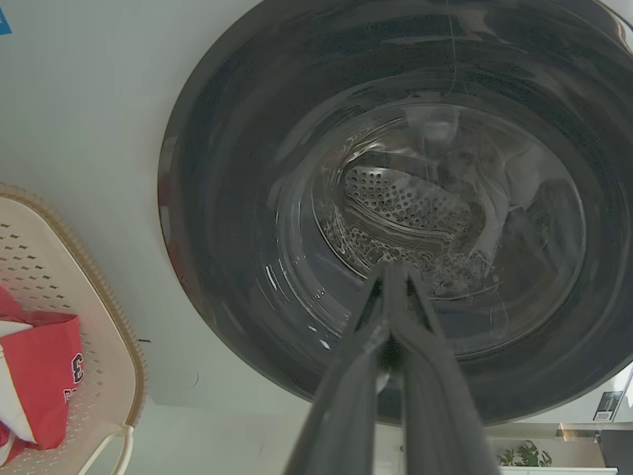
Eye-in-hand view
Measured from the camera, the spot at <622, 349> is 32 cm away.
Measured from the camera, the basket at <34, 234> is 39 cm away.
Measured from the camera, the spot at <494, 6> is 24 cm away.
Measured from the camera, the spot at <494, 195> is 35 cm away.
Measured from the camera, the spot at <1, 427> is 40 cm away.
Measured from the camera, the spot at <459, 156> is 34 cm away.
